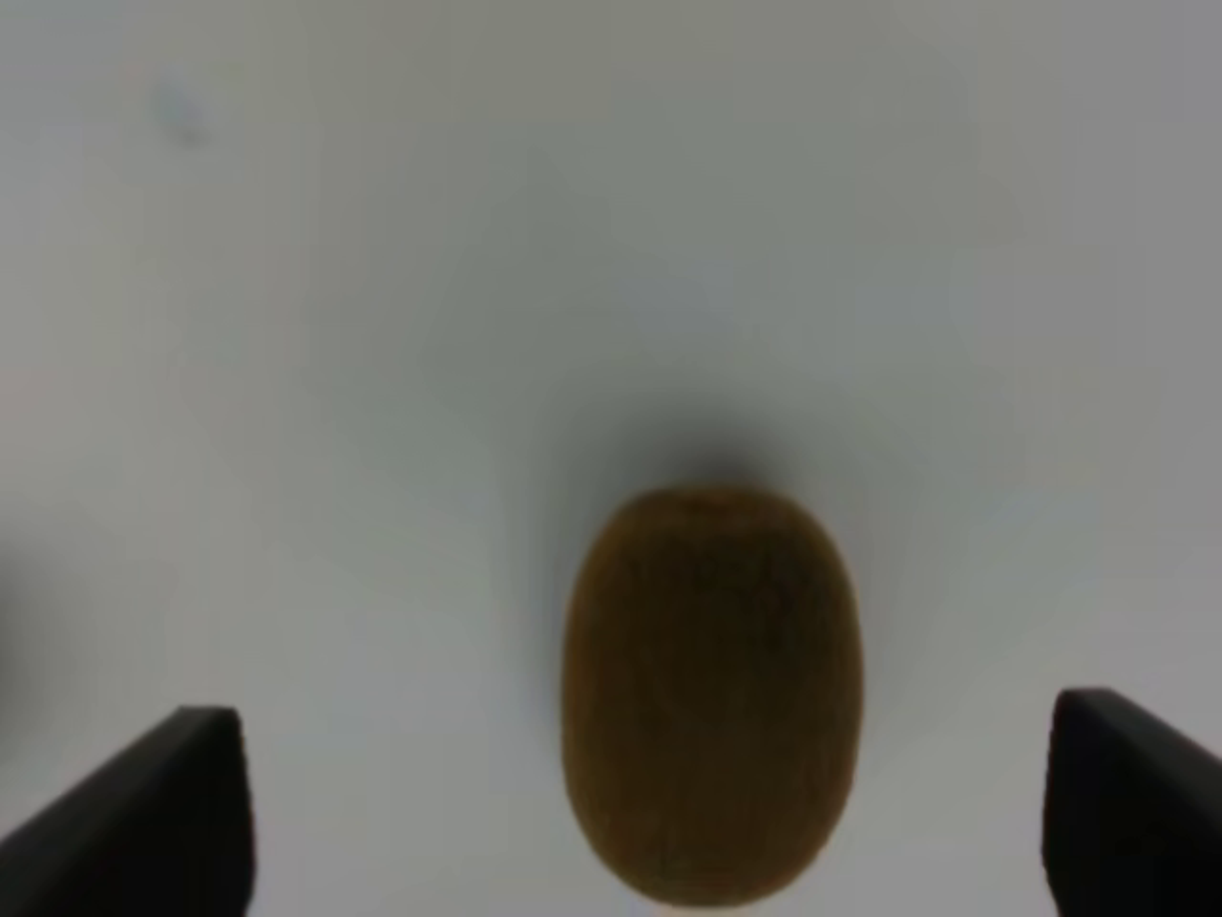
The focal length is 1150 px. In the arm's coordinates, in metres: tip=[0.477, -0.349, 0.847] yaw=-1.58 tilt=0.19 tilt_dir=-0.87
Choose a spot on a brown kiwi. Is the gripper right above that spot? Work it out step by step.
Brown kiwi: at (711, 702)
Going straight down, the gripper lands at: (549, 469)
Error right in the picture: about 0.024 m
Error up in the picture: about -0.034 m
Picture right, in the arm's axes = (cos(yaw), sin(yaw)) = (cos(-1.58), sin(-1.58)) = (-0.009, -1.000)
Picture up, in the arm's axes = (-sin(yaw), cos(yaw)) = (1.000, -0.009)
Move = error right * picture right + error up * picture up = 0.024 * (-0.009, -1.000) + (-0.034) * (1.000, -0.009) = (-0.034, -0.024) m
Goal = tip + move = (0.477, -0.349) + (-0.034, -0.024) = (0.443, -0.373) m
Distance to move = sqrt((-0.034)^2 + (-0.024)^2) = 0.042 m
Lined up (within 0.02 m)? 0.042 >= 0.02, so no
